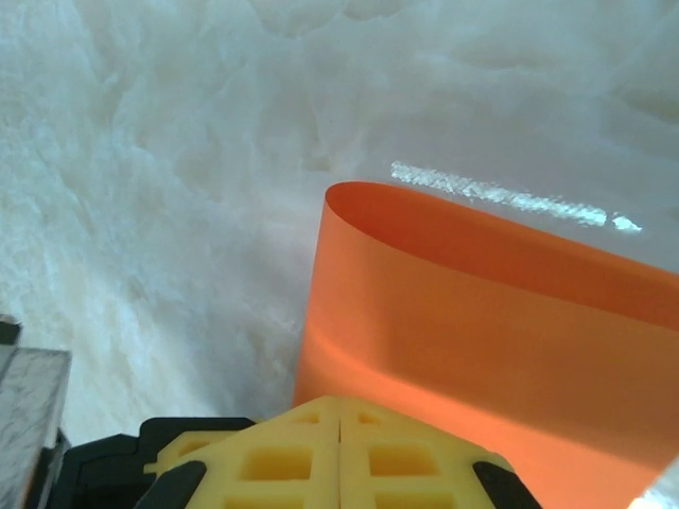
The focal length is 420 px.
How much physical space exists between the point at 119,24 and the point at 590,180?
0.207 m

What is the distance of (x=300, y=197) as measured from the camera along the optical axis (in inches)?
5.52

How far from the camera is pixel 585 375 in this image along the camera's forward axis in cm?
8.8

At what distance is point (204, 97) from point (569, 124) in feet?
0.426

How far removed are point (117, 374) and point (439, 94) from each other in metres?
0.246

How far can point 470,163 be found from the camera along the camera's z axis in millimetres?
105

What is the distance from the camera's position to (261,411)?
0.566 ft

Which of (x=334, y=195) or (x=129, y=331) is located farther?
(x=129, y=331)

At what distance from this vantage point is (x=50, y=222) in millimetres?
280

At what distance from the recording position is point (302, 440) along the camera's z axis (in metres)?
0.070

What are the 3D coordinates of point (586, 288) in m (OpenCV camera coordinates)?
(0.054, 0.007, 0.091)

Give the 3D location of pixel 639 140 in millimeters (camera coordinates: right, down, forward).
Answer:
(61, -24, 84)

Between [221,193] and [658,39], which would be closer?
[658,39]

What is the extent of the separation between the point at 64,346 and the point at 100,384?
57 mm

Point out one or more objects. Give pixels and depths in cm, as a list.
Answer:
- paper (477, 318): 9.6 cm

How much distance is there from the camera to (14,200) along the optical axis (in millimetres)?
320

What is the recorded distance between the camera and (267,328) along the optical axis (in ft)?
0.529

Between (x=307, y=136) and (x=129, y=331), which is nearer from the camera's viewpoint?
(x=307, y=136)
